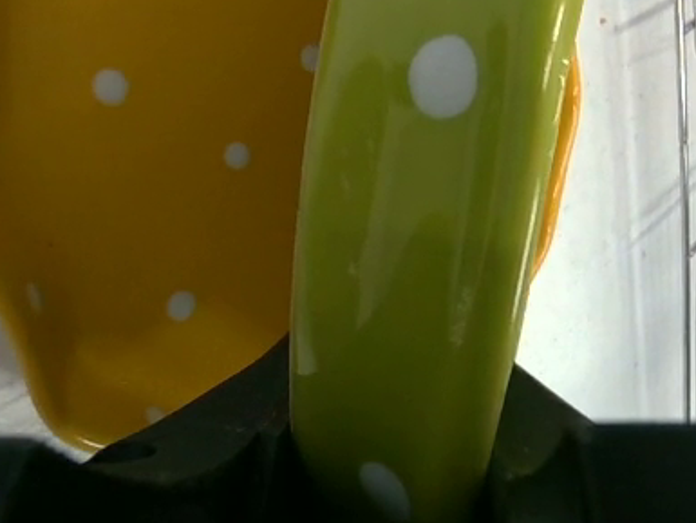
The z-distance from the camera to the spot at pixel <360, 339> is 7.8 centimeters.
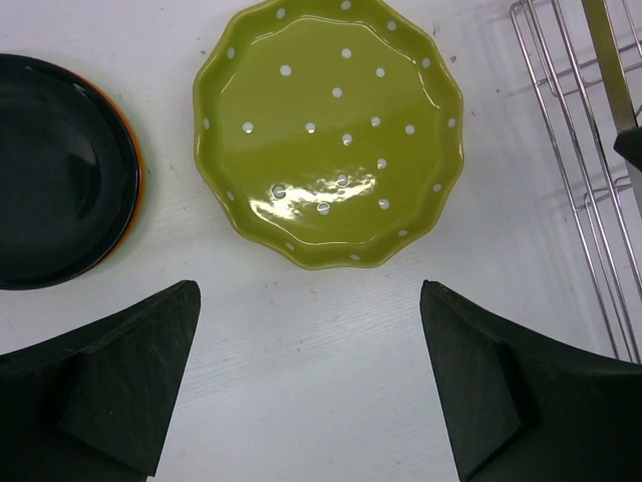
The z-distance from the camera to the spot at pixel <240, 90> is 26.2 centimeters.
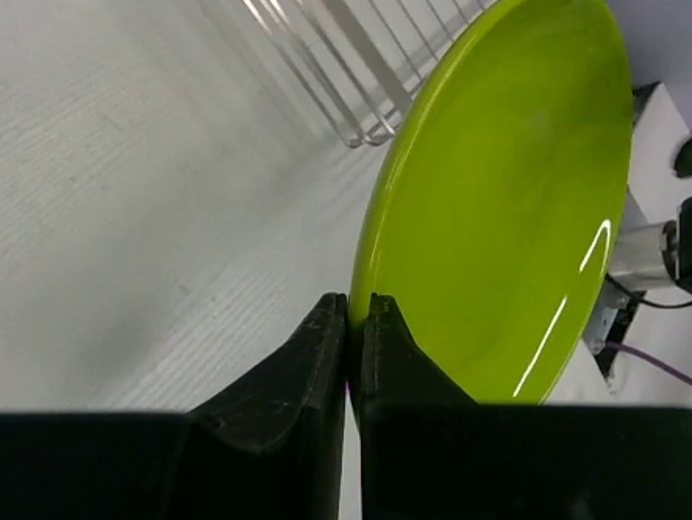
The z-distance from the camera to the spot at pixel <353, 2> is 47.1 centimeters.
